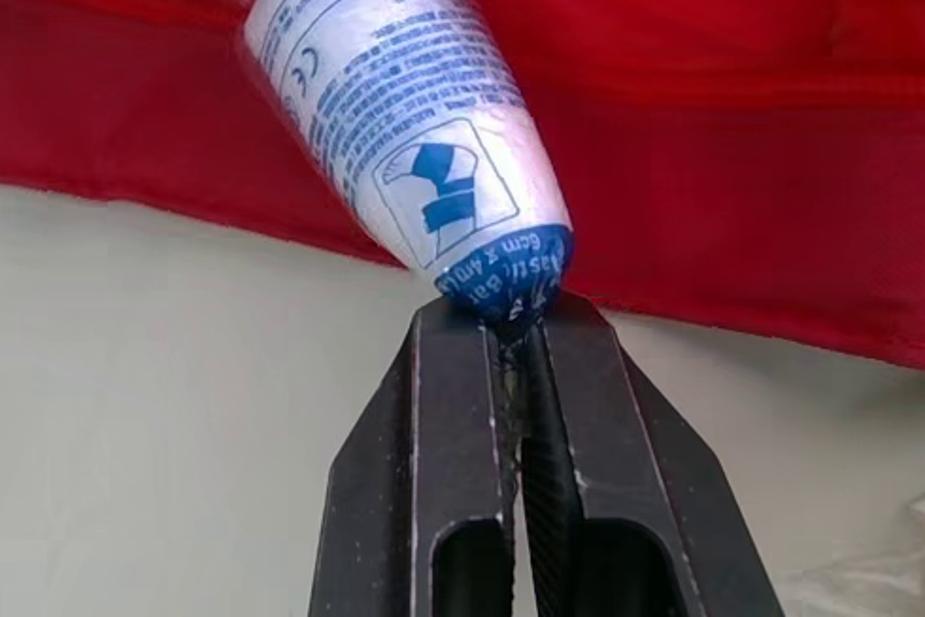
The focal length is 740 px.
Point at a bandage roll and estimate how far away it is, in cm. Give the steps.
Pixel: (399, 99)
Edges: (320, 167), (498, 54)
Size in pixels = √((498 - 320)² + (167 - 54)²) = 211 px
True size ≈ 2.8 cm
Distance = focal length · true size / size in pixels = 740 · 2.8 / 211 = 9.8 cm
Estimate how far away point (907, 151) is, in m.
0.101
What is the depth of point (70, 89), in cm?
14.3
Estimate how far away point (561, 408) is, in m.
0.068
